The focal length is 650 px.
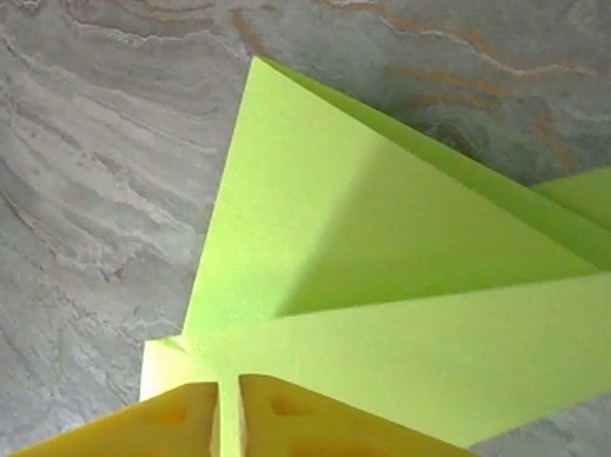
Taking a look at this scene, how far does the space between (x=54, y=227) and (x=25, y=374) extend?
7.2cm

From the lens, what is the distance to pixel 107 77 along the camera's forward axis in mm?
171

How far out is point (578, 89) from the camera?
0.325ft

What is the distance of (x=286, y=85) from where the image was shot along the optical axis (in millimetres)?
117

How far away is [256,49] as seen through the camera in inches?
5.34

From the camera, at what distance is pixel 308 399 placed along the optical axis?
0.085 metres

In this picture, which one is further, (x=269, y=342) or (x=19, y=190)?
(x=19, y=190)

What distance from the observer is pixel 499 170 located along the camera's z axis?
11.0 centimetres

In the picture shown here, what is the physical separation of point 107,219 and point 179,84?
0.053 m

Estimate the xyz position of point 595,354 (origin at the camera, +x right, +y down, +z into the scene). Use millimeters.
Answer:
(36, 16, 90)

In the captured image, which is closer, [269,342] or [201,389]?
[201,389]

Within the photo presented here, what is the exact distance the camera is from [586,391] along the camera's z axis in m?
0.093

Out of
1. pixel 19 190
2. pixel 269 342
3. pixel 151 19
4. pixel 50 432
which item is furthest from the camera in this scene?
pixel 50 432

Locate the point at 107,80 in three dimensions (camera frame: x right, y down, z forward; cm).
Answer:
(-5.4, -4.0, 17.1)

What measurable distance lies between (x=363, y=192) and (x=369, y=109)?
15mm

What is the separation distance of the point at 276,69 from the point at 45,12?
105 mm

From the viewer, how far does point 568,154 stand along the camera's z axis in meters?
0.102

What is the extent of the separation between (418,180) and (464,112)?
1.5 cm

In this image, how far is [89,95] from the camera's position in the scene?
0.585ft

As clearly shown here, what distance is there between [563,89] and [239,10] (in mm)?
68

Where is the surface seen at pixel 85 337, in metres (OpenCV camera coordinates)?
(-0.071, 0.035, 0.208)

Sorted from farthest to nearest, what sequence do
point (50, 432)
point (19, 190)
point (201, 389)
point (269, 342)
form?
1. point (50, 432)
2. point (19, 190)
3. point (269, 342)
4. point (201, 389)

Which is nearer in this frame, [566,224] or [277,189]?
[566,224]
